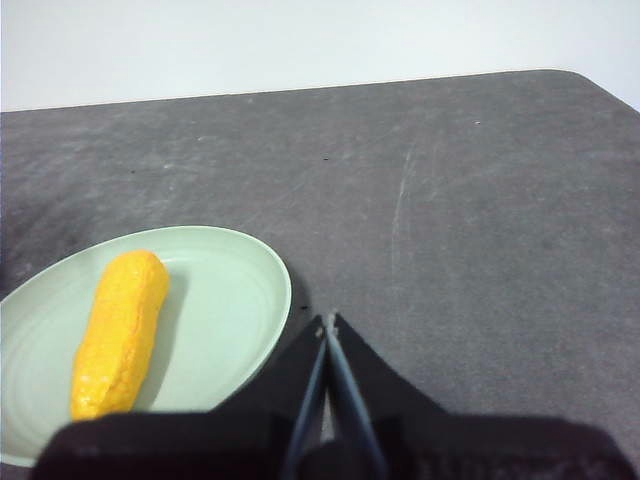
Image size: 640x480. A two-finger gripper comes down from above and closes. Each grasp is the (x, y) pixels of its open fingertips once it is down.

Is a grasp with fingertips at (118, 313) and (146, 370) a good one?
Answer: No

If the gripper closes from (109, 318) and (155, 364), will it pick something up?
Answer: No

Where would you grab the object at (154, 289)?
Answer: [[73, 350], [189, 318]]

